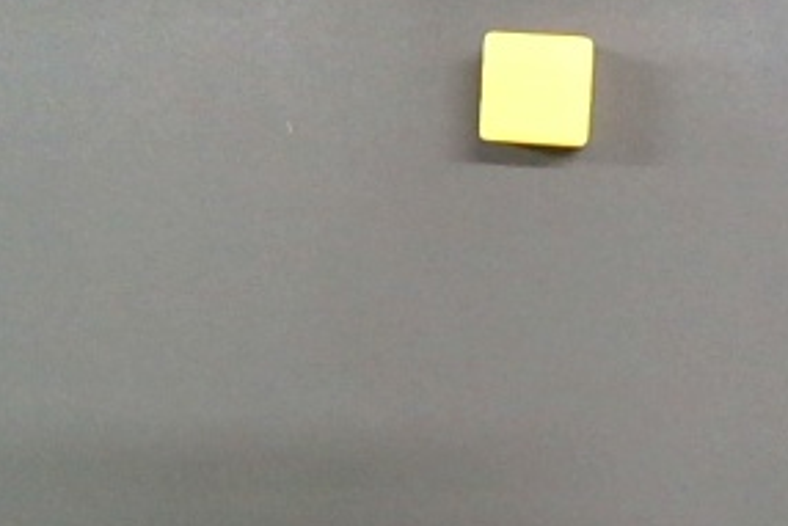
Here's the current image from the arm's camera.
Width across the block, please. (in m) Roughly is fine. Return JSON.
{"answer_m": 0.05}
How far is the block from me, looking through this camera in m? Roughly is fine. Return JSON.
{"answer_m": 0.49}
